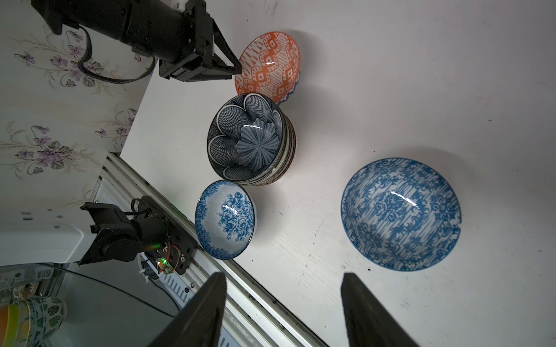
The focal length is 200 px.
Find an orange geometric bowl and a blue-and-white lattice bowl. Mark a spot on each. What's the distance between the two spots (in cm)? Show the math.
Orange geometric bowl: pixel (271, 58), depth ≈ 34.7 cm
Blue-and-white lattice bowl: pixel (226, 210), depth ≈ 36.1 cm
Gap in the image plane ≈ 26.8 cm
Depth gap = 36.1 - 34.7 = 1.4 cm
Straight-line distance = √(gap in the image plane² + depth gap²) = √(26.8² + 1.4²) = 26.8 cm
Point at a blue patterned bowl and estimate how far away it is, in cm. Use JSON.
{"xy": [400, 211], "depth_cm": 25.6}
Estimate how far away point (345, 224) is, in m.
0.237
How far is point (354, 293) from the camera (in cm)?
8.3
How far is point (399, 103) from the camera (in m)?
0.280
